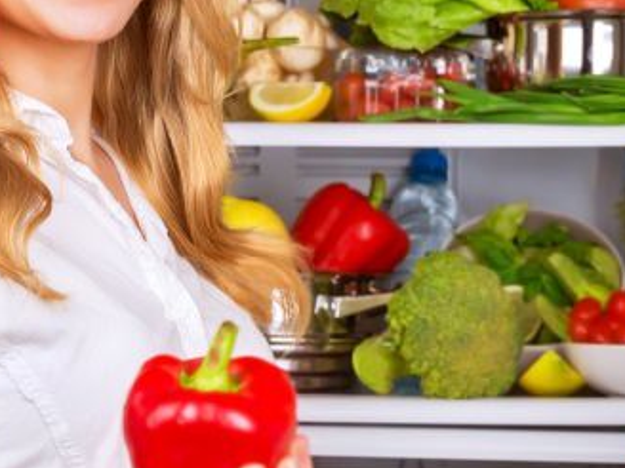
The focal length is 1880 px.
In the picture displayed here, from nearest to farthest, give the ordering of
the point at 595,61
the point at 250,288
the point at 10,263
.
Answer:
1. the point at 10,263
2. the point at 250,288
3. the point at 595,61

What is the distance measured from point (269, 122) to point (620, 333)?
1.79 feet

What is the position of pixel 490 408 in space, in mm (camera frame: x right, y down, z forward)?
(235, 231, 2533)

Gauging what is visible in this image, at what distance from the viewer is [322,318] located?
2596 mm

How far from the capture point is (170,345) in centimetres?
126

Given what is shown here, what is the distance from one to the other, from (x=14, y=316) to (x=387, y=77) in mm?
1474

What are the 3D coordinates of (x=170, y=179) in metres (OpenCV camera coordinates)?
(-0.11, -0.04, 1.52)

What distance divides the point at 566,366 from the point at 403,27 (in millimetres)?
519

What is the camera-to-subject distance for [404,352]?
2.54 m

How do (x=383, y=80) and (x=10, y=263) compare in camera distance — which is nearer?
(x=10, y=263)

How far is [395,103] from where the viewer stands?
8.46ft

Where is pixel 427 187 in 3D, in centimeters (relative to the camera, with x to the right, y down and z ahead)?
(17, -7, 284)

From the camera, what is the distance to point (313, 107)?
8.45ft

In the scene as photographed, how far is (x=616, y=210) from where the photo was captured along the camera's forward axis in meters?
2.80

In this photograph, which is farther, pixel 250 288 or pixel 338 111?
pixel 338 111

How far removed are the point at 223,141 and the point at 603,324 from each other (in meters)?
1.12

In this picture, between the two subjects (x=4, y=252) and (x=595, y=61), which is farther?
(x=595, y=61)

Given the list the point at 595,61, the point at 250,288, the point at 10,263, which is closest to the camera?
the point at 10,263

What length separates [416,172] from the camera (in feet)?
9.35

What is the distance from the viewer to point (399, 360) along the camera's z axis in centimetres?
260

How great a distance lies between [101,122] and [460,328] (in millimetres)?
1062

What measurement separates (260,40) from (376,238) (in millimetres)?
319

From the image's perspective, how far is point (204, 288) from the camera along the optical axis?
4.65 feet
